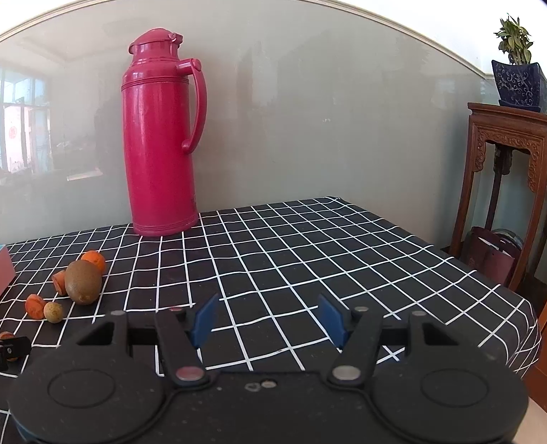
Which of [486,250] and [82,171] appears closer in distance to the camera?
[82,171]

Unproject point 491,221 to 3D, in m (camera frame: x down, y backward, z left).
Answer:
(-0.015, -0.811, -0.887)

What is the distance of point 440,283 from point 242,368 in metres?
0.256

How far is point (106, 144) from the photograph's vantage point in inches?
18.18

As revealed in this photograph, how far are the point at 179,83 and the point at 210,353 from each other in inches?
15.98

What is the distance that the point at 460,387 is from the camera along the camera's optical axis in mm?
42

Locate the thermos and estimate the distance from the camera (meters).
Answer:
(161, 135), 0.397 meters

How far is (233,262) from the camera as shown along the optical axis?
0.354 metres

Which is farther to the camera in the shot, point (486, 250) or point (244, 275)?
point (486, 250)

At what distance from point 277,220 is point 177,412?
46.7cm

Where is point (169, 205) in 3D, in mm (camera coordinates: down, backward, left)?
(-30, -435, 180)

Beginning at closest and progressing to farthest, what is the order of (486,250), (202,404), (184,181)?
(202,404) < (184,181) < (486,250)

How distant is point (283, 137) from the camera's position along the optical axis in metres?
0.589

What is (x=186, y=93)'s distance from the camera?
1.340 feet

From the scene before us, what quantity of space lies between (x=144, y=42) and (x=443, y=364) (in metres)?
0.531

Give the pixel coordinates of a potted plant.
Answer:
(520, 75)

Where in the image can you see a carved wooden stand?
(534, 149)

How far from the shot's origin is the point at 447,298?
25.2 centimetres

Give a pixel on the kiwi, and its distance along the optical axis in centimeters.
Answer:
[83,282], 23.5 centimeters

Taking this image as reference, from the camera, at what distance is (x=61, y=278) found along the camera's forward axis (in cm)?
24.9

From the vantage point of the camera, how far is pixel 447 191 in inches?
33.49
